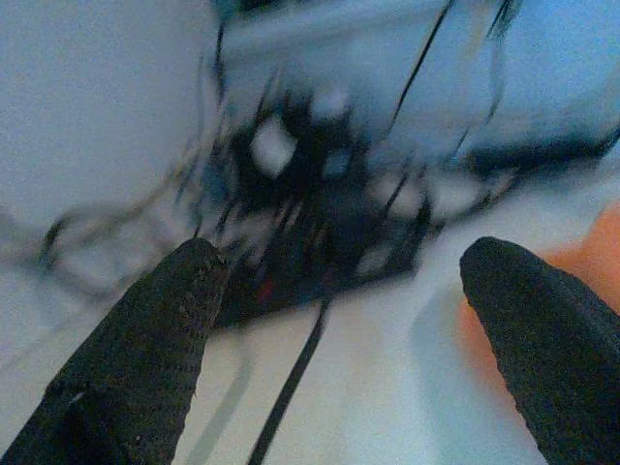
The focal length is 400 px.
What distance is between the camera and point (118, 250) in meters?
0.412

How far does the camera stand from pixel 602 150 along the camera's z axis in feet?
1.462

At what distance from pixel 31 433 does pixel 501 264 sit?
0.293 ft

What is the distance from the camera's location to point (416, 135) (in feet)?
1.733

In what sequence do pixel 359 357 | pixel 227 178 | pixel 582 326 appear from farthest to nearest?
pixel 227 178, pixel 359 357, pixel 582 326

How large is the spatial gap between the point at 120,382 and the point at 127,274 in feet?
1.307

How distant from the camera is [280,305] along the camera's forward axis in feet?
1.016

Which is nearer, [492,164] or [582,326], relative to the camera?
[582,326]

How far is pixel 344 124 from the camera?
18.86 inches

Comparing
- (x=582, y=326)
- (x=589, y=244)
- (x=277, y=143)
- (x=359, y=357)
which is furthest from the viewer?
(x=277, y=143)

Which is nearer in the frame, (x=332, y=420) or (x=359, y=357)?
(x=332, y=420)

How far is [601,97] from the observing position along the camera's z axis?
0.443 metres

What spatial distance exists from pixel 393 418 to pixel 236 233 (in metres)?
0.302

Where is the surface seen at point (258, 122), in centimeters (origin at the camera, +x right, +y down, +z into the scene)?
(-6.9, -13.7, 47.7)

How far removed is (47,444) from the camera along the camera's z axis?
5.2cm

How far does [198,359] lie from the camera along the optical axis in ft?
0.286

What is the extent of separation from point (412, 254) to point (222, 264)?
9.92 inches

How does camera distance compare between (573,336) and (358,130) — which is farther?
(358,130)

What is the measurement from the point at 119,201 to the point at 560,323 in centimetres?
44.0

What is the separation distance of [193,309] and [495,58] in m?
0.499

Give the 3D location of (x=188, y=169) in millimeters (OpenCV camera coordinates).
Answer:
(-164, -85, 507)

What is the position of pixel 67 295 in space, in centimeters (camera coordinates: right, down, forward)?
(-23.1, 5.7, 36.2)

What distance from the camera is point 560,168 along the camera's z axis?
44.3 centimetres
